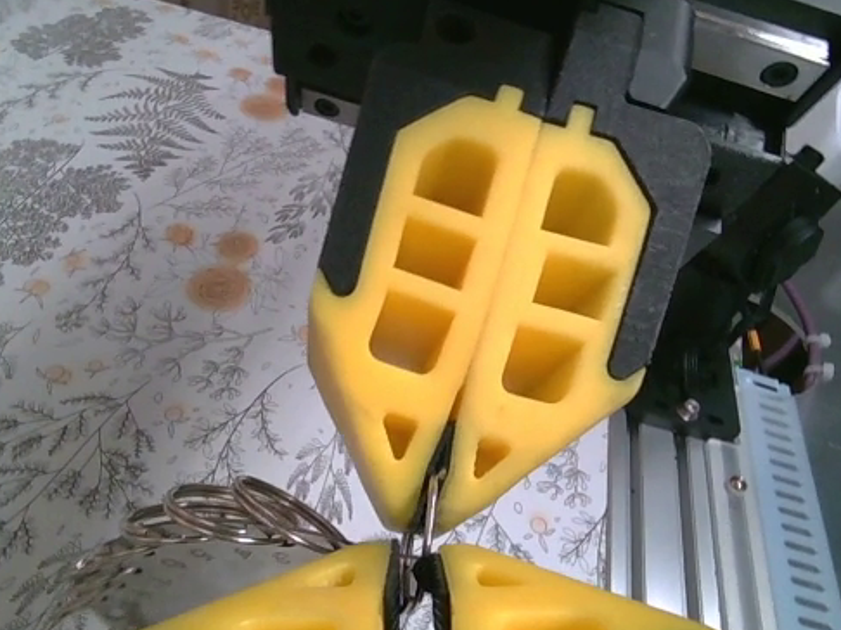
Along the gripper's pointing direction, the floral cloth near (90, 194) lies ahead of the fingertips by 38.5 cm.
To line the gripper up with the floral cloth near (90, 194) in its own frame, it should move 22.0 cm left and 4.9 cm down.
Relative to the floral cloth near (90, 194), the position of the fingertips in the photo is lower.
